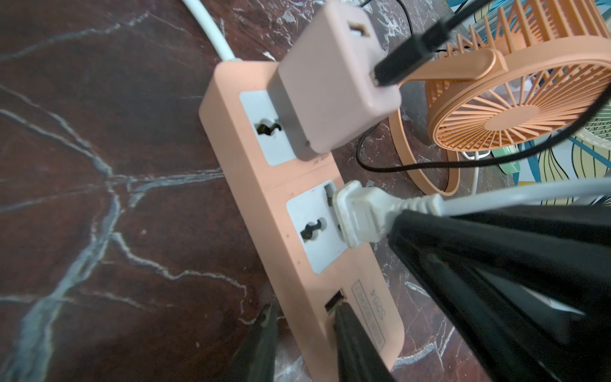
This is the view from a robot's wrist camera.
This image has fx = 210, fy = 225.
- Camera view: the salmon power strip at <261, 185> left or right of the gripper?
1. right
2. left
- 2.
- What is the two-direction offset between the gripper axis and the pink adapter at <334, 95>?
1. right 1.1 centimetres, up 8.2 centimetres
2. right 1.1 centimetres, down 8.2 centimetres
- 1.
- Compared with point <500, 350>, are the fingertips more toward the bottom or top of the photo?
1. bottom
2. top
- 2.
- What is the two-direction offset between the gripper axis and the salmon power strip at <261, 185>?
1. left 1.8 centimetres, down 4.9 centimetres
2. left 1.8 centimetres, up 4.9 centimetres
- 2.
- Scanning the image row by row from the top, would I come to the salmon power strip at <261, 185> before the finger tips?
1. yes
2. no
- 1.
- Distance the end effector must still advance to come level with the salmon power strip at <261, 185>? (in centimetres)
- 1.9 centimetres.
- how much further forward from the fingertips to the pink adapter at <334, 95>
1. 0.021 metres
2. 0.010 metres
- 1.
